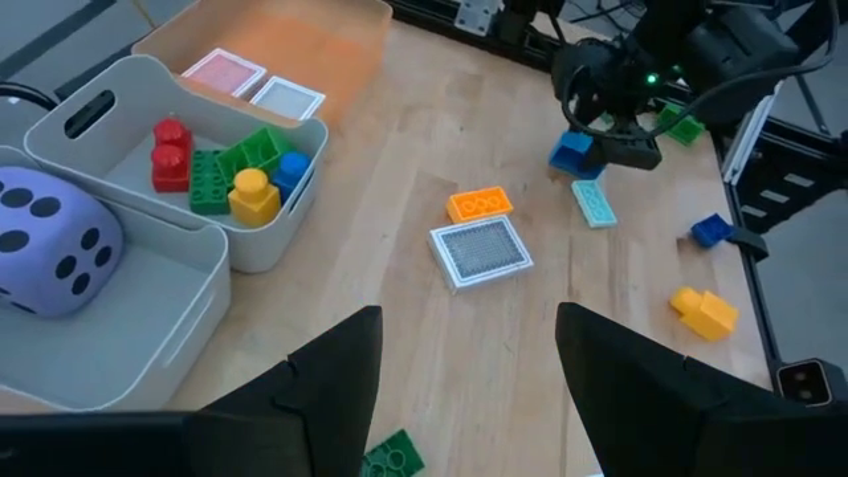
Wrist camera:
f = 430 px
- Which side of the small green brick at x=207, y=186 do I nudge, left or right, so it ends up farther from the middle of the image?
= right
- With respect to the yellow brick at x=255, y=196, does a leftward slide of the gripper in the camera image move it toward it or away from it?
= toward it
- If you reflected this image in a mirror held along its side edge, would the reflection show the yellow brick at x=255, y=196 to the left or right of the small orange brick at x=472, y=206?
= right
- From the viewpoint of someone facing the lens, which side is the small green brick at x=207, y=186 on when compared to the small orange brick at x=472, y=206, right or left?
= right
